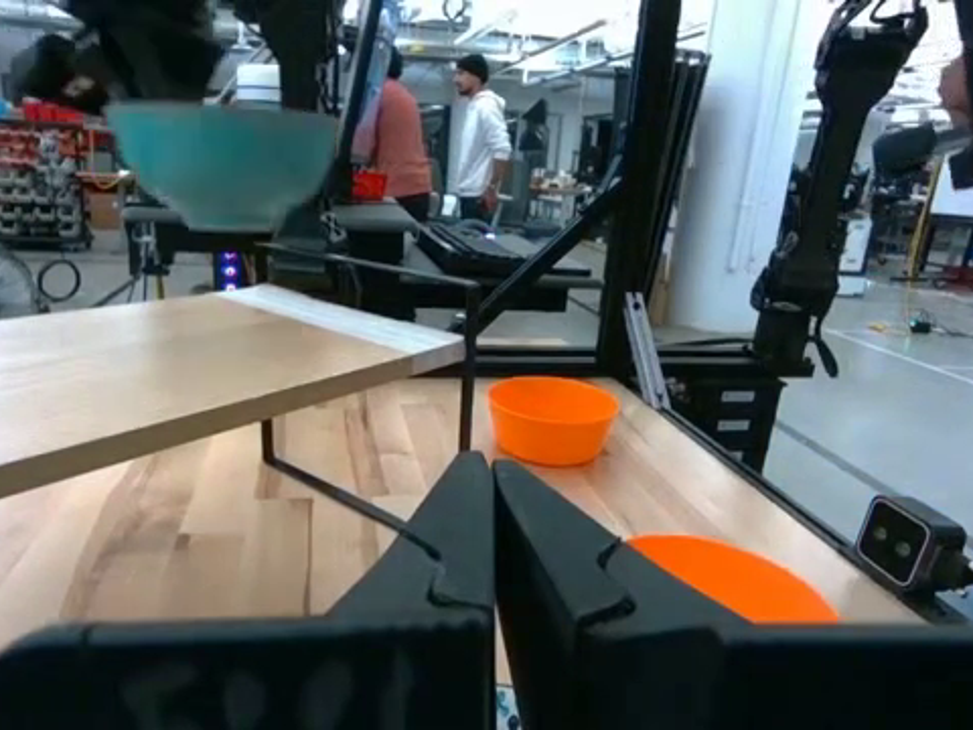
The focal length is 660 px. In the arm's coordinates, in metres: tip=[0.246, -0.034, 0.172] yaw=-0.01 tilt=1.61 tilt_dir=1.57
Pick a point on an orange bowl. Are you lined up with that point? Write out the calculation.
Orange bowl: pixel (550, 426)
Where the gripper would land if lowered straight down: below the image
Error right in the image ≈ 0.088 m
Error up in the image ≈ 0.398 m
Image right, in the arm's axes = (cos(yaw), sin(yaw)) = (cos(-0.01), sin(-0.01)) = (1.000, -0.010)
Image up, in the arm's axes = (-sin(yaw), cos(yaw)) = (0.010, 1.000)
Move = error right · image right + error up · image up = 0.088 · (1.000, -0.010) + 0.398 · (0.010, 1.000) = (0.092, 0.397) m
New position = tip + move = (0.246, -0.034) + (0.092, 0.397) = (0.338, 0.363) m
Length of the move = √(0.092² + 0.397²) = 0.408 m
Lined up (within 0.02 m)? 0.408 ≥ 0.02, so no
